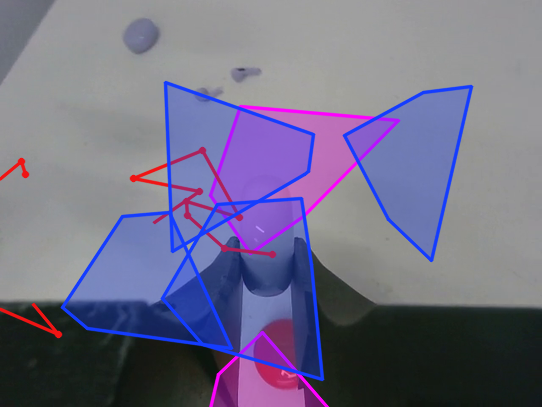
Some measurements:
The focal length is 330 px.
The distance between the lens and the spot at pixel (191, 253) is 0.318 m.
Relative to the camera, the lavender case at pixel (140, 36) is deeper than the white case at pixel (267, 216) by 0.316 m.
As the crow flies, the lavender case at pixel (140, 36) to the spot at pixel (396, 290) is 0.443 m.
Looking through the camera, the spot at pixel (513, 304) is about 0.217 m away.
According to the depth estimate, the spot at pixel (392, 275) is 0.249 m from the camera.
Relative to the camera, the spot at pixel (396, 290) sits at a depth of 0.245 m.
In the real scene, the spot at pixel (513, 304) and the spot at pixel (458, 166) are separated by 0.106 m, point to point.
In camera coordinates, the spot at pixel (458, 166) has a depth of 0.259 m.
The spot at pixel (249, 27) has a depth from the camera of 0.396 m.
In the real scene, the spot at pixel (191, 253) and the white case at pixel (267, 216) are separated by 0.213 m, point to point.
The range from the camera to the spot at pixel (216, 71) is 0.391 m.
